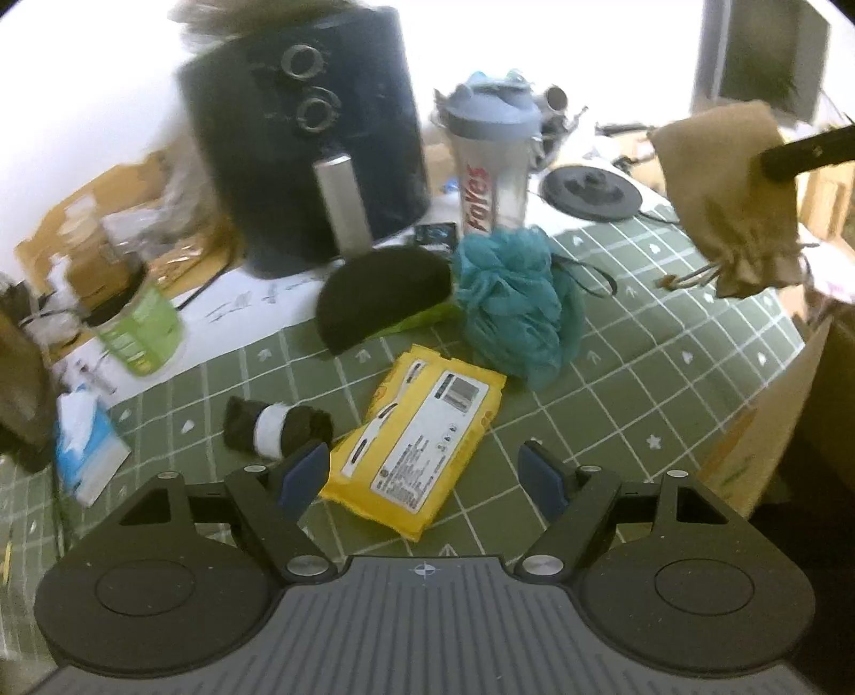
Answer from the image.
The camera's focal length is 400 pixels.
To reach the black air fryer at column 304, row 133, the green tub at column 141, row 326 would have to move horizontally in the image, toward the right.
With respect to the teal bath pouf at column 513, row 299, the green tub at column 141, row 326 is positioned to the left in the frame.
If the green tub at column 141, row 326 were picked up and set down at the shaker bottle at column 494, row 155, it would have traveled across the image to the right.
